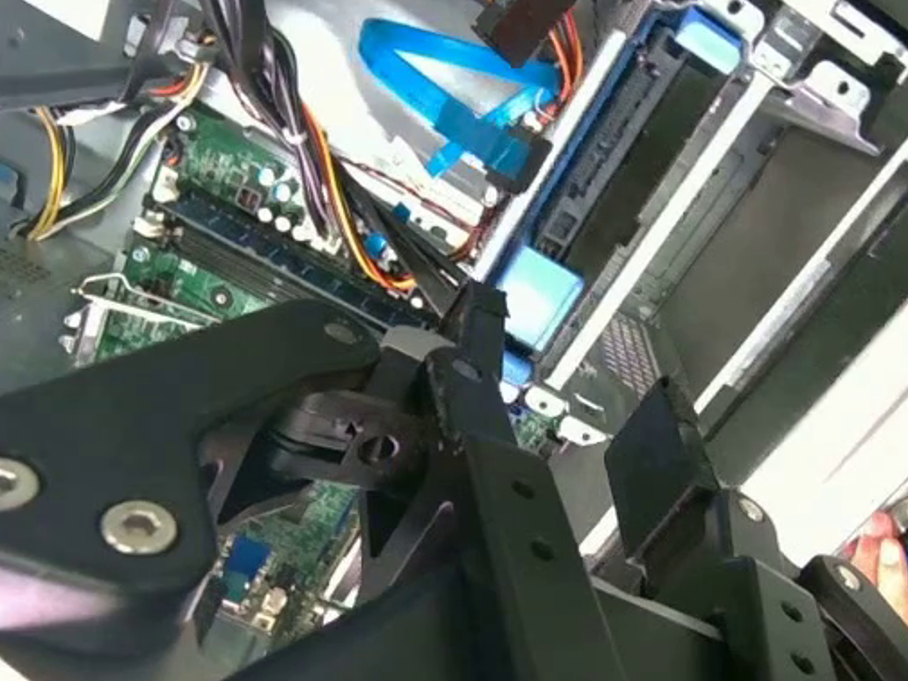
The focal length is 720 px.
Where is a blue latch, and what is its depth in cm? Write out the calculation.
Position in the image: (534, 297)
Edge pixels: (499, 278), (563, 318)
Size in pixels = sqrt((563 - 499)**2 + (318 - 278)**2) = 75 px
Physical size ~ 2.3 cm
Depth = focal length * physical size / size in pixels = 720 * 2.3 / 75 = 22.1 cm
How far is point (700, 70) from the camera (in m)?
0.190
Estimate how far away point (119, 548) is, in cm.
6.3
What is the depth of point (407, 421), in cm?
11.0
